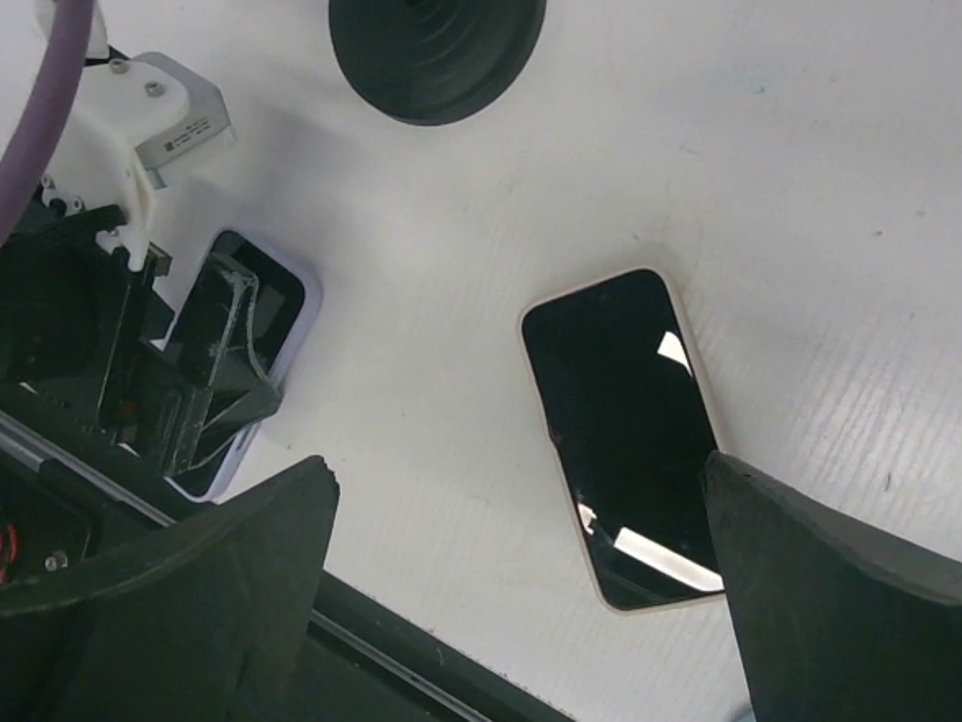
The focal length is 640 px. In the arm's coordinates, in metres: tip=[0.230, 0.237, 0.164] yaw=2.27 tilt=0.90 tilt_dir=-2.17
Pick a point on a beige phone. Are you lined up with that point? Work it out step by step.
Beige phone: at (622, 433)
Spot straight below the gripper: (626, 422)
Offset right in the picture ≈ -0.002 m
Offset up in the picture ≈ -0.004 m
Picture right, in the arm's axes = (cos(yaw), sin(yaw)) = (cos(2.27), sin(2.27)) = (-0.644, 0.765)
Picture up, in the arm's axes = (-sin(yaw), cos(yaw)) = (-0.765, -0.644)
Move = offset right * picture right + offset up * picture up = -0.002 * (-0.644, 0.765) + (-0.004) * (-0.765, -0.644) = (0.004, 0.001) m
New position = tip + move = (0.230, 0.237) + (0.004, 0.001) = (0.234, 0.238) m
Distance to move = sqrt(0.004^2 + 0.001^2) = 0.004 m
Lined up (within 0.02 m)? 0.004 < 0.02, so yes
